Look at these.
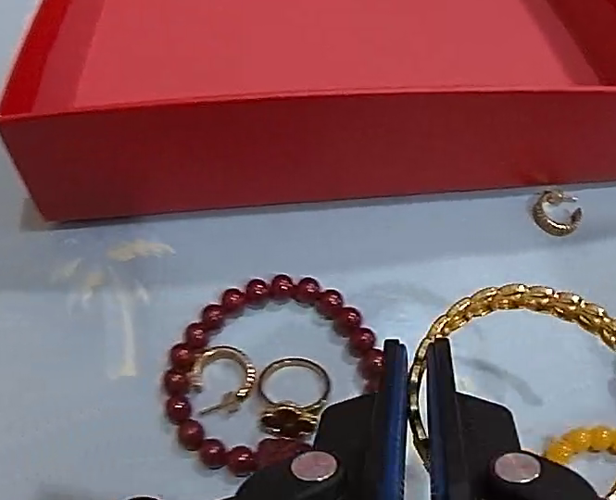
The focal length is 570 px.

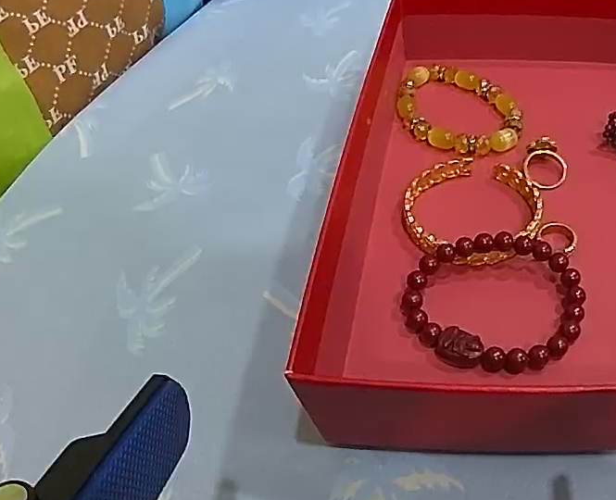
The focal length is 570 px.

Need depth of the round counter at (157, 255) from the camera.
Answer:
26.2cm
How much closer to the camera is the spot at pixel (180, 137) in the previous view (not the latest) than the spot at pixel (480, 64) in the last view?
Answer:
15.7cm
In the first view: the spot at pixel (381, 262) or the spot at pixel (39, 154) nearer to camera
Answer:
the spot at pixel (39, 154)
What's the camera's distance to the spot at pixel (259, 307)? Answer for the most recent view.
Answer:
23.1cm
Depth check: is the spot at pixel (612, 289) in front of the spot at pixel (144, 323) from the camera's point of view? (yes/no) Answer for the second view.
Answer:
yes
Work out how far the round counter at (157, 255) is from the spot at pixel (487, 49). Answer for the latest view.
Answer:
21.7cm
